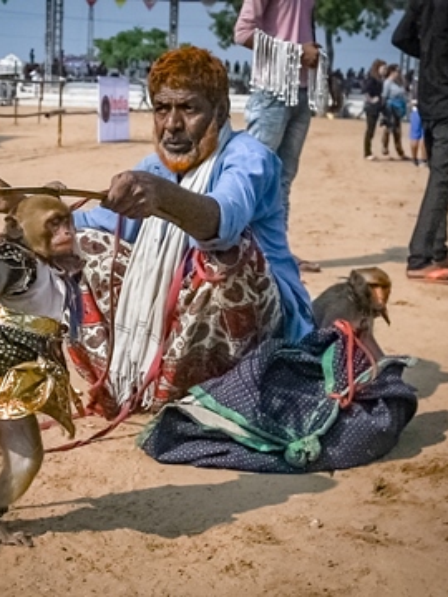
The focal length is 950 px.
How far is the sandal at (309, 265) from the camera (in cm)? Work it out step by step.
Opposite edges: (296, 262), (321, 270)
Physical size ≈ 18.5 cm
Apparent size = sqrt((321 - 296)^2 + (270 - 262)^2) = 26 px
Depth = focal length * physical size / apparent size = 950 * 18.5 / 26 = 676.0 cm
